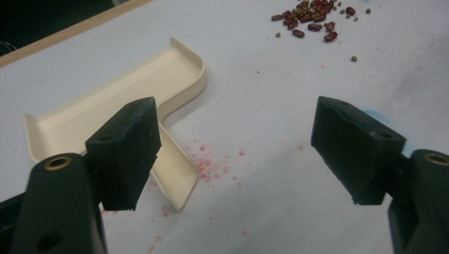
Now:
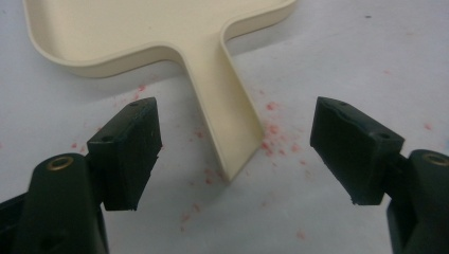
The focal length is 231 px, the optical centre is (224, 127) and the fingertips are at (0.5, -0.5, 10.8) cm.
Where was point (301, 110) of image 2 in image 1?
[225, 143]
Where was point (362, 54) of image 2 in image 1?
[261, 94]
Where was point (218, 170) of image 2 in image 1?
[171, 204]
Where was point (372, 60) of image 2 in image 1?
[268, 96]
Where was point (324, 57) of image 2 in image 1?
[235, 105]
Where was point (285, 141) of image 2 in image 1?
[218, 167]
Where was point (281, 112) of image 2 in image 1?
[211, 149]
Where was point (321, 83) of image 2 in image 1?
[236, 121]
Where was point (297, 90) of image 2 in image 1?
[219, 131]
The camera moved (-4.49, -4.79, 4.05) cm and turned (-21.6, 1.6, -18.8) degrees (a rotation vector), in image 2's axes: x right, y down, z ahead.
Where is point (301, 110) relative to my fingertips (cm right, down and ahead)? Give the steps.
Match in image 1: (225, 143)
Lens distortion: small
Without the rotation = (225, 143) rotated by (21.6, -1.6, 18.8) degrees = (228, 54)
Disparity in x = 228 - 301 = -73 px
Pixels from centre = 228 - 224 = 4 px
Depth = (focal length * move right - pixels from centre * move ahead) / disparity = (231 * (-4.49) - 4 * 4.05) / (-73) = (-1037.19 - 16.2) / (-73) = -1053.39 / (-73) = 14.4 cm
Right of the camera = (x - centre x) * depth / focal length = (301 - 224) * 14.4 / 231 = 4.8 cm
Down from the camera = (y - centre y) * depth / focal length = (110 - 127) * 14.4 / 231 = -1.1 cm
Offset = (right, down, depth) - fingertips = (4.8, -1.1, 14.4) - (0.5, -0.5, 10.8) = (4.3, -0.6, 3.6) cm
Would closing now pinch that exact spot? no
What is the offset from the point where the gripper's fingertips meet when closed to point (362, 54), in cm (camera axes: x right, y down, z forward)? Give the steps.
Match in image 1: (261, 94)
Lens distortion: small
Without the rotation = (261, 94) rotated by (21.6, -1.6, 18.8) degrees = (284, 13)
Disparity in x = 284 - 362 = -78 px
Pixels from centre = 284 - 224 = 60 px
Depth = (focal length * move right - pixels from centre * move ahead) / disparity = (231 * (-4.49) - 60 * 4.05) / (-78) = (-1037.19 - 243) / (-78) = -1280.19 / (-78) = 16.4 cm
Right of the camera = (x - centre x) * depth / focal length = (362 - 224) * 16.4 / 231 = 9.8 cm
Down from the camera = (y - centre y) * depth / focal length = (54 - 127) * 16.4 / 231 = -5.2 cm
Offset = (right, down, depth) - fingertips = (9.8, -5.2, 16.4) - (0.5, -0.5, 10.8) = (9.3, -4.7, 5.6) cm
Would closing now pinch that exact spot? no
